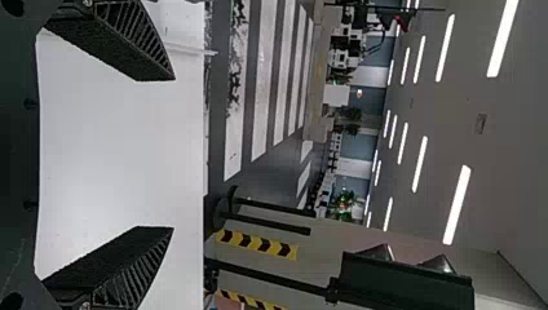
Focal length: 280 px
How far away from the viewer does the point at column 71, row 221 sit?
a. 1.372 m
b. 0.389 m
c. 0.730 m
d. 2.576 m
b
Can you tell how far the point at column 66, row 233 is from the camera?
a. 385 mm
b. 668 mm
a
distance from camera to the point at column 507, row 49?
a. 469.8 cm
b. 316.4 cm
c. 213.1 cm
b
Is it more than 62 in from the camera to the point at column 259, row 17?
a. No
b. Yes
b
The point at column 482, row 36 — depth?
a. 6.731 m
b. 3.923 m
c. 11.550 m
b
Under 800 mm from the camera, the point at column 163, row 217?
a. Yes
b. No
a
